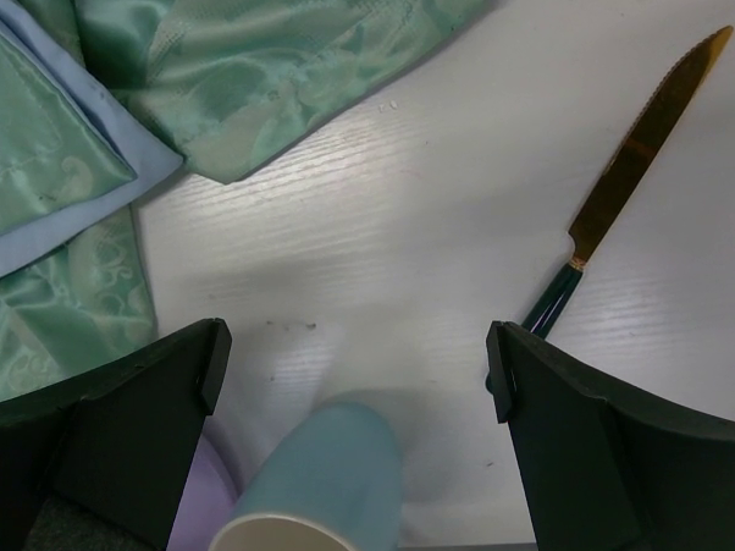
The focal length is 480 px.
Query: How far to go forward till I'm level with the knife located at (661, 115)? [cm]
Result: Approx. 10.8 centimeters.
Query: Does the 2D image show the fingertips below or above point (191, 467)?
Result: Above.
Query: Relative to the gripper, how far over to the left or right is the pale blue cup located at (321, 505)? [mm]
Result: 16 millimeters left.
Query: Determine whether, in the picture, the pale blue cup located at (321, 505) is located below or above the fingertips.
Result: Below.
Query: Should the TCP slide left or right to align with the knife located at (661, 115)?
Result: Right.
